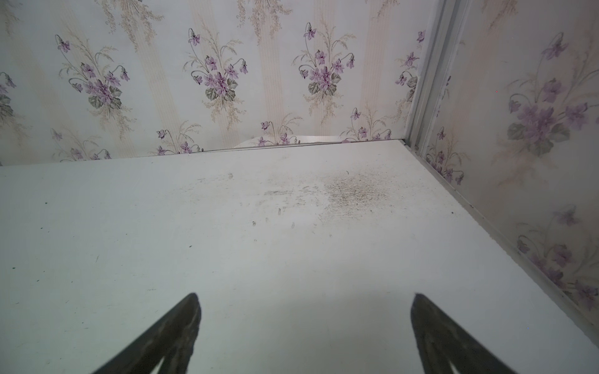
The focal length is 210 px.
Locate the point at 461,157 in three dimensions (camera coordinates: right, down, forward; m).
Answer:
(0.289, -0.048, 0.377)

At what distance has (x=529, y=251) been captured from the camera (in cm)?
27.4

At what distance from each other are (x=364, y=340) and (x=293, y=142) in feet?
1.27

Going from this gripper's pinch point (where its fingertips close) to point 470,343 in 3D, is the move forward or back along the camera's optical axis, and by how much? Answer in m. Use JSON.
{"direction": "back", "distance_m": 0.028}

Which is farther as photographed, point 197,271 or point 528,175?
point 528,175

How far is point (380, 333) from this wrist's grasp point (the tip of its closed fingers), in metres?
0.13

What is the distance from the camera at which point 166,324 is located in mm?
74

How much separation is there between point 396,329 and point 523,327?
0.368 feet

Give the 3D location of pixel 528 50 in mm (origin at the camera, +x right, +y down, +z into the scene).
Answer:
(297, -165, 273)

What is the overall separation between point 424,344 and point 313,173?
31.2 centimetres

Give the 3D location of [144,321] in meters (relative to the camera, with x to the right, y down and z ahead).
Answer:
(-0.147, 0.118, 0.196)

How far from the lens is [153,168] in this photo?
16.10 inches

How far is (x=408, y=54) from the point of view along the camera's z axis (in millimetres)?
455

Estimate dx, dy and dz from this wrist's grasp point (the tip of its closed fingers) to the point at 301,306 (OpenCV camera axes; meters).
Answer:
(0.000, 0.058, 0.108)

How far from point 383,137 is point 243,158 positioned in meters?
0.35

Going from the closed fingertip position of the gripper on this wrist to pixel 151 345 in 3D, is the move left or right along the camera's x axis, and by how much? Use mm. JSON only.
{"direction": "left", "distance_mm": 48}

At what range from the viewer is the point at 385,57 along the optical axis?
459mm

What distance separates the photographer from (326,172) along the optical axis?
39.2cm

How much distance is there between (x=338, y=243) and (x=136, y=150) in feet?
1.56

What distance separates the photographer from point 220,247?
0.852 ft

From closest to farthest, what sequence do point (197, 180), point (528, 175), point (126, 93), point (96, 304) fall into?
point (96, 304), point (528, 175), point (197, 180), point (126, 93)

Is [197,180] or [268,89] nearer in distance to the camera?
[197,180]

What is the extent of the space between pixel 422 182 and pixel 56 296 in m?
0.49

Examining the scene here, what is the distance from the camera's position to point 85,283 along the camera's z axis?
0.23m

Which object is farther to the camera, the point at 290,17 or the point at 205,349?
the point at 290,17

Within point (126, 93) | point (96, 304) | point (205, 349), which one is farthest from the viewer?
point (126, 93)

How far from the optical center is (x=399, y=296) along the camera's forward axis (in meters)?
0.21
